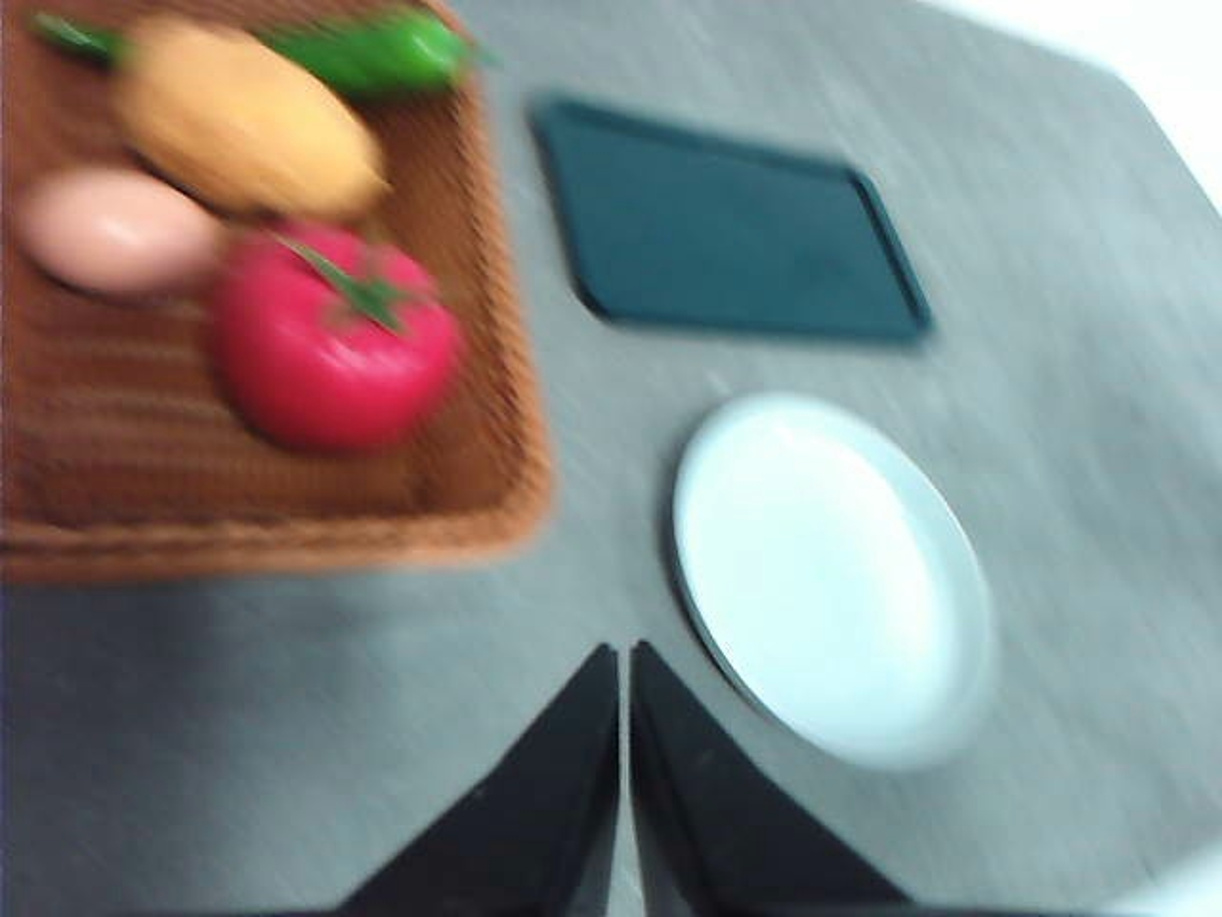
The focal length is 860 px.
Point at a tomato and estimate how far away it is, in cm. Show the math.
Pixel: (337, 344)
Endpoints: (337, 228), (337, 449)
Span in the image = 449 - 228 = 221 px
Physical span ≈ 7.7 cm
Distance from the camera = focal length × physical span / span in the image = 860 × 7.7 / 221 = 30.0 cm
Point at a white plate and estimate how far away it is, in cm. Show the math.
Pixel: (837, 593)
Endpoints: (717, 411), (947, 756)
Span in the image = √((947 - 717)² + (756 - 411)²) = 415 px
Physical span ≈ 20.0 cm
Distance from the camera = focal length × physical span / span in the image = 860 × 20.0 / 415 = 41.4 cm
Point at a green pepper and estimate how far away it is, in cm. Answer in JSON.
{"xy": [401, 48], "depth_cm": 37.3}
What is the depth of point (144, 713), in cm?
27.5
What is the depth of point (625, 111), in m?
0.540
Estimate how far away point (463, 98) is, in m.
0.384
